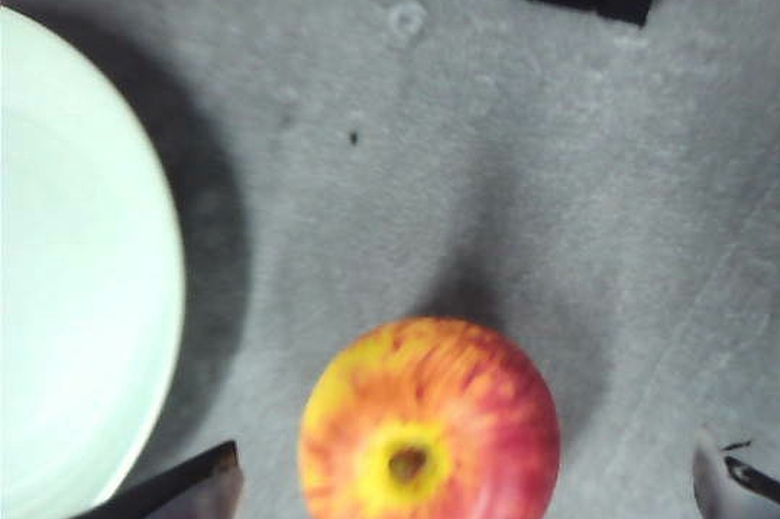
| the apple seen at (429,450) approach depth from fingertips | 21 millimetres |
